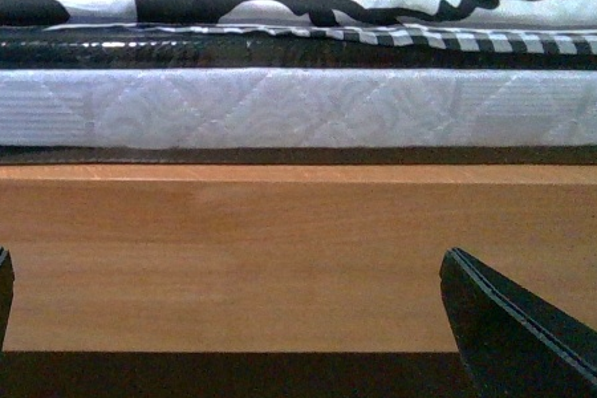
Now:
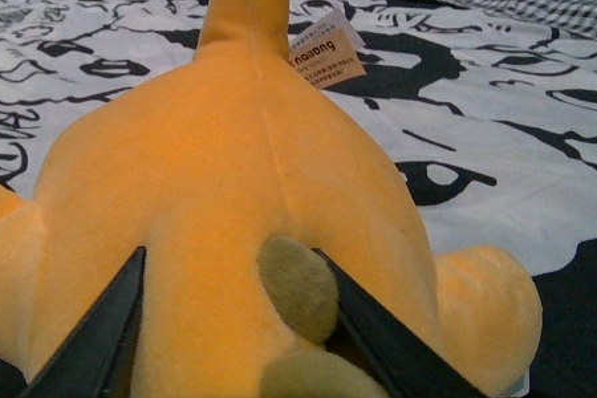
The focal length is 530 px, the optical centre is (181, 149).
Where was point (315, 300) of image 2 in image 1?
moved
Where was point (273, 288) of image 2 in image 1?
moved
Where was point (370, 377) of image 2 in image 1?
on the gripper
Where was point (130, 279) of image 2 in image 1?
on the gripper
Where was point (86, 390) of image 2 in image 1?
on the gripper
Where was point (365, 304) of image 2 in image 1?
on the gripper
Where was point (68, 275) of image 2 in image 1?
out of view
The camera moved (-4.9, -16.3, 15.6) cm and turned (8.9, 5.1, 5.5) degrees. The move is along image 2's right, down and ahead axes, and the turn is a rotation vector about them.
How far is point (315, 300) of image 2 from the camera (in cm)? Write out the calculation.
In image 1: it moved, so can't triangulate
Depth by eye ≈ 8.1 cm
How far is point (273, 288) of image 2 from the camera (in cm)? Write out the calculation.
In image 1: it moved, so can't triangulate
Depth by eye ≈ 8.3 cm
